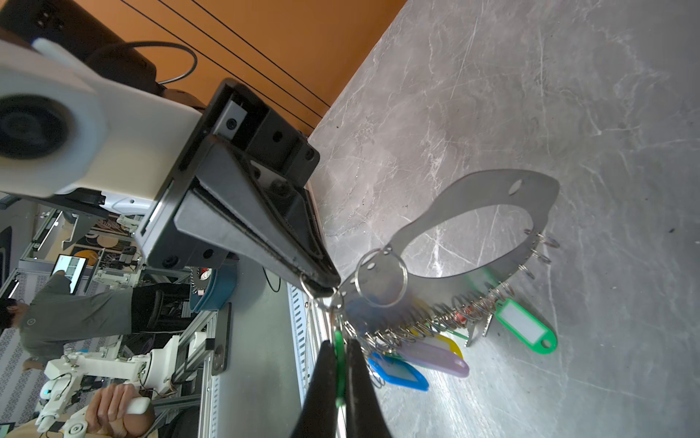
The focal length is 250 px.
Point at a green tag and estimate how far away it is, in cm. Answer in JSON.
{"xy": [339, 344], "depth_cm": 9.0}
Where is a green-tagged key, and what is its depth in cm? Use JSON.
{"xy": [514, 317], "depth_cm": 22.2}
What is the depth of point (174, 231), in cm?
12.4
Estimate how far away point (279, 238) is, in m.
0.11
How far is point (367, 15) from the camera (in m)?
0.53
